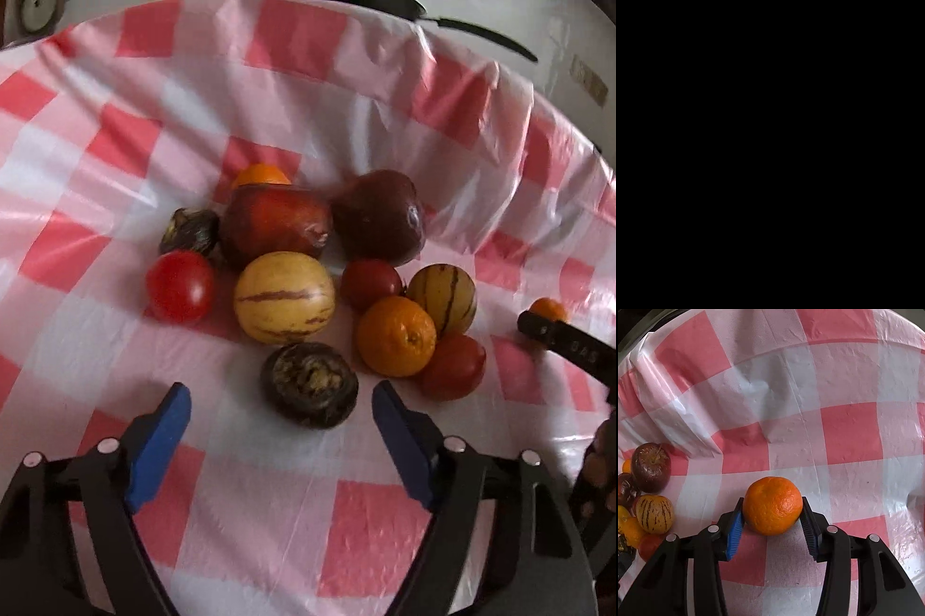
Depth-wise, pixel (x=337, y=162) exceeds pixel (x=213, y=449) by 3.3 in.
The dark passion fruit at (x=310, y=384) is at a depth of 4.4 in.
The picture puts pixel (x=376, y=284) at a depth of 6.0 in.
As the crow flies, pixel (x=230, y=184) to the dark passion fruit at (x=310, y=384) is 6.3 in.
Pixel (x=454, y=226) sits 8.1 in from the camera.
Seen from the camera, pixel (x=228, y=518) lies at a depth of 3.5 in.
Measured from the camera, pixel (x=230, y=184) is 7.8 in away.
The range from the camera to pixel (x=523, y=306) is 8.6 in.
